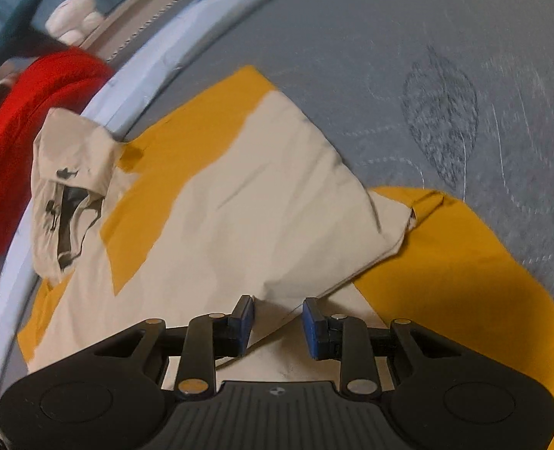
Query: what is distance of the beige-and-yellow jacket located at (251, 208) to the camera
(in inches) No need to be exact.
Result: 8 in.
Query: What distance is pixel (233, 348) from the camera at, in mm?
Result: 95 mm.
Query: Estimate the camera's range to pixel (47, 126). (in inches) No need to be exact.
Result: 15 in.
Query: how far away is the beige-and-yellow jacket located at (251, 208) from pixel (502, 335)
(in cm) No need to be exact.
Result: 18 cm.
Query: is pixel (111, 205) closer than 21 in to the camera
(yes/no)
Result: Yes.
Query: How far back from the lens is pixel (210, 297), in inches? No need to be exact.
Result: 7 in.
